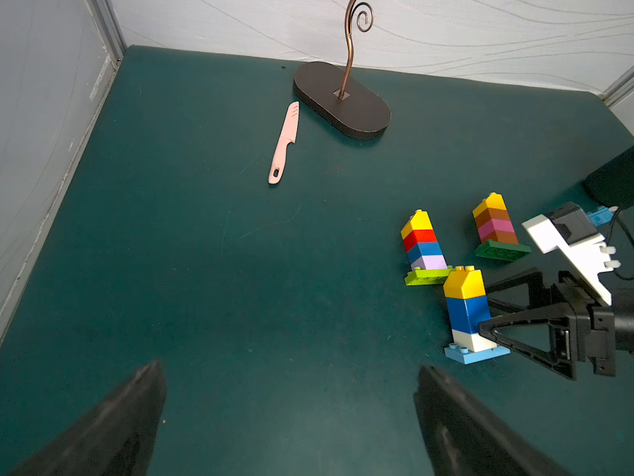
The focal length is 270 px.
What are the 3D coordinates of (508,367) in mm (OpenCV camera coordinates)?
(237, 151, 363)

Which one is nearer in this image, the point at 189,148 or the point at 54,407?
the point at 54,407

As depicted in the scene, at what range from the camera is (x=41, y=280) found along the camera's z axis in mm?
295

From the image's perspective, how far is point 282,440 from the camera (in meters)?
0.28

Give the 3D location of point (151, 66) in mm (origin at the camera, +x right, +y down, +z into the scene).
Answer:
(-332, -321, 494)

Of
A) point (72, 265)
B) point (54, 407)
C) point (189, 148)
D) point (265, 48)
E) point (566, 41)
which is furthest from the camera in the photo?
point (566, 41)

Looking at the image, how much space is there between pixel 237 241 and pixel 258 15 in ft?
1.44

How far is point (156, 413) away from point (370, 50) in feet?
2.25

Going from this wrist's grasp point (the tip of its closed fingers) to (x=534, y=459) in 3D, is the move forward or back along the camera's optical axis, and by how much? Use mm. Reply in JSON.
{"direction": "back", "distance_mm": 34}

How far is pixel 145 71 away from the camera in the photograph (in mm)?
486

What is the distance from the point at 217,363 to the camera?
29.7 centimetres

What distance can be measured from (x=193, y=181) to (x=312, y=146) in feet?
0.70

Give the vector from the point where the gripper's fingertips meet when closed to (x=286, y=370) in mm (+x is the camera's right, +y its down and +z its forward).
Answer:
(-27, 95, 213)

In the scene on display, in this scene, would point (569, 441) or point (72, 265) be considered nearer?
point (72, 265)

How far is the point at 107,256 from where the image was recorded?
32.3 cm

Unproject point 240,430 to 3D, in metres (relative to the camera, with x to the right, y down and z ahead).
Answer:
(-0.081, 0.188, 0.275)

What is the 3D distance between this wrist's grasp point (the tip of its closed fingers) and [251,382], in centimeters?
23.5

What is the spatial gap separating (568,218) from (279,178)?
34.1 cm

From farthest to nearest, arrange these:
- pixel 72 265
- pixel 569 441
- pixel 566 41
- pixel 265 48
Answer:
pixel 566 41 → pixel 265 48 → pixel 569 441 → pixel 72 265

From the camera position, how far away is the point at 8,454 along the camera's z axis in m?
0.23

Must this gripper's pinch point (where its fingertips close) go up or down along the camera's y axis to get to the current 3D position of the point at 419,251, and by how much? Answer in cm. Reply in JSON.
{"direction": "up", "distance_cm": 3.2}

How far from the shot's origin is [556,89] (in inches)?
27.55

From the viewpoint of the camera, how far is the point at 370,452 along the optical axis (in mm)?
292

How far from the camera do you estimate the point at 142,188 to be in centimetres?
37.5

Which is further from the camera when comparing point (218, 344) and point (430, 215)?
point (430, 215)

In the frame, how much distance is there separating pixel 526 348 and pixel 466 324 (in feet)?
0.18

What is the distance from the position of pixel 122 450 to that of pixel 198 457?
0.24m
